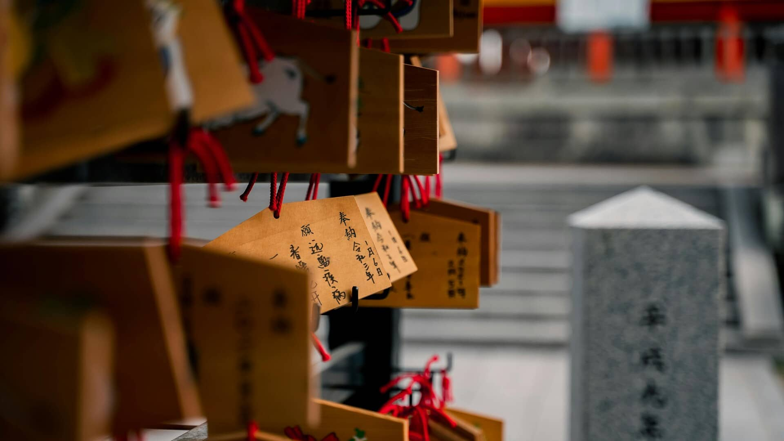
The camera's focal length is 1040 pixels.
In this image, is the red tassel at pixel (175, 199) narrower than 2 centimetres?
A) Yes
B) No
A
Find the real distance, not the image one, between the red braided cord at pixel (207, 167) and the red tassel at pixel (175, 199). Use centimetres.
3.0 centimetres.
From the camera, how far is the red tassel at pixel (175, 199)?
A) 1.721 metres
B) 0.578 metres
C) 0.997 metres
B
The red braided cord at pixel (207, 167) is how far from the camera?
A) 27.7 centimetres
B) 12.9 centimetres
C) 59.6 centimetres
C
